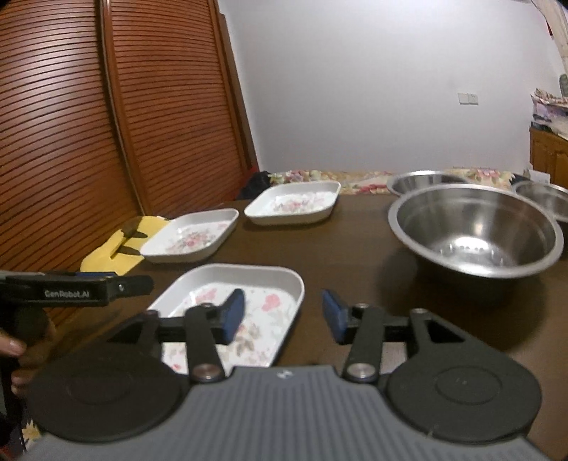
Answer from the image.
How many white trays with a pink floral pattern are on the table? Three trays
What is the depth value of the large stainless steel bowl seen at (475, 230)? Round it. 9 in
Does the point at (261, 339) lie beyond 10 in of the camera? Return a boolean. false
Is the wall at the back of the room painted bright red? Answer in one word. No
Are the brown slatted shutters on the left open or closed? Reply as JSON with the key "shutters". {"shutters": "closed"}
